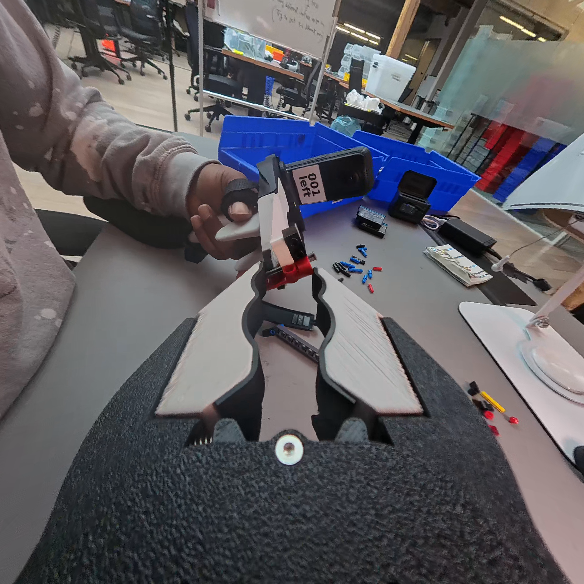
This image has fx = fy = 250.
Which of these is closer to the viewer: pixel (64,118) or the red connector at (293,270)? The red connector at (293,270).
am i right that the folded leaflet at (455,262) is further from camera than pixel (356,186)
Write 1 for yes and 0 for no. 1
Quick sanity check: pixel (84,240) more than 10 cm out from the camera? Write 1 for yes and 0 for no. 1
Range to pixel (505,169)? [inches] That's 161 in.
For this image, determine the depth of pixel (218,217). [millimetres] That's 244 mm.
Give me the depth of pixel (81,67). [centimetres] The depth is 324 cm.
